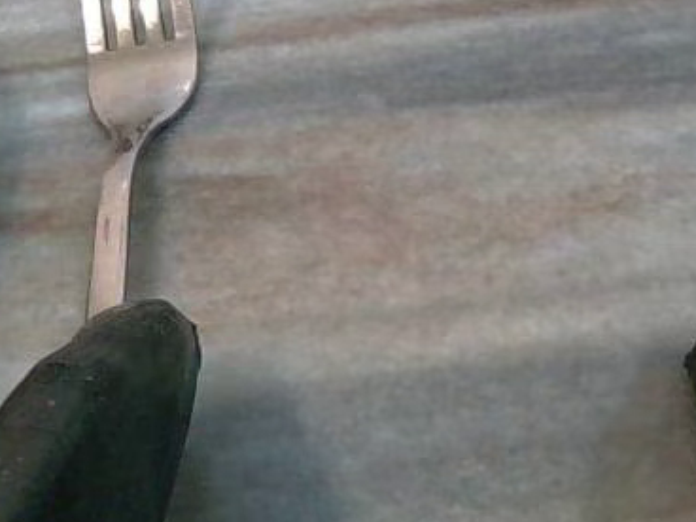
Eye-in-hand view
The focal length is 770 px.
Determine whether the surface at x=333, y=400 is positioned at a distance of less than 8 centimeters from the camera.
no
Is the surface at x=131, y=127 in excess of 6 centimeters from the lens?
yes
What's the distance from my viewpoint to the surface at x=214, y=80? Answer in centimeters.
The camera is 14.3 centimeters from the surface at x=214, y=80.
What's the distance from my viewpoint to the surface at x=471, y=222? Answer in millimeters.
The surface at x=471, y=222 sits about 116 millimeters away.
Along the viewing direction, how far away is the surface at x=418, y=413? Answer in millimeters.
About 99 millimeters from the camera.
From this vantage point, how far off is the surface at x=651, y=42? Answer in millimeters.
134 millimeters from the camera.
